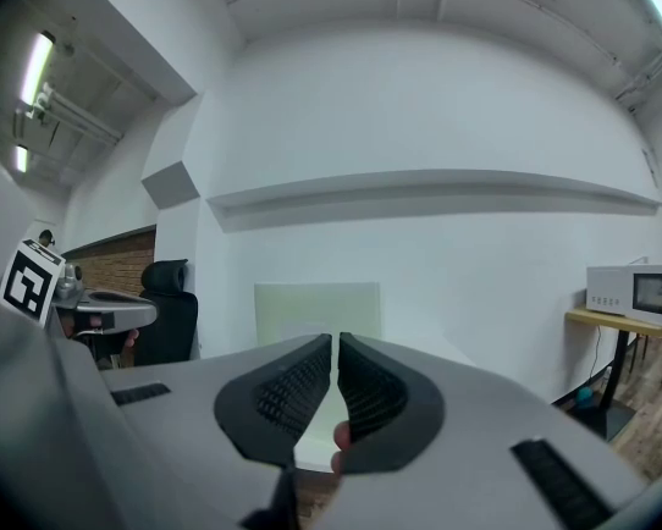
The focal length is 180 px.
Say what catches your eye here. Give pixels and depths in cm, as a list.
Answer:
- board (315,308): 29.9 cm

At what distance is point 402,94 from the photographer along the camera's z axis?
2.156 feet

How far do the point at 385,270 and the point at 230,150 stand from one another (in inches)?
39.45

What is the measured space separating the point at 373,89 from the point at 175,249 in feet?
4.344

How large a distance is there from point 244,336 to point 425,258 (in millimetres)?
989

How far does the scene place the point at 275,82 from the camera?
30.76 inches

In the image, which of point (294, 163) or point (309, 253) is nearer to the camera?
point (294, 163)

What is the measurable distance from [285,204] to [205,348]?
83.1 cm

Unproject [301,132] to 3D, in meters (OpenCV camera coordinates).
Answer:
(-0.149, -0.618, 0.734)

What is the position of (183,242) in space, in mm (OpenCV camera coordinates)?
(-749, -96, 801)

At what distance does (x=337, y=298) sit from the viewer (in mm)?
289

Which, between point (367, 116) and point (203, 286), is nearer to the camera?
point (367, 116)

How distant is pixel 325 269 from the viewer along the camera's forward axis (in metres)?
0.860

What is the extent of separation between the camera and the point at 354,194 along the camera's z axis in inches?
33.31

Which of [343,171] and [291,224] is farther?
[291,224]

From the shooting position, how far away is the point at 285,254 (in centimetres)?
89.8

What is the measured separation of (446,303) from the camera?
75.9cm

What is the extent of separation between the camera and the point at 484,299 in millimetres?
724
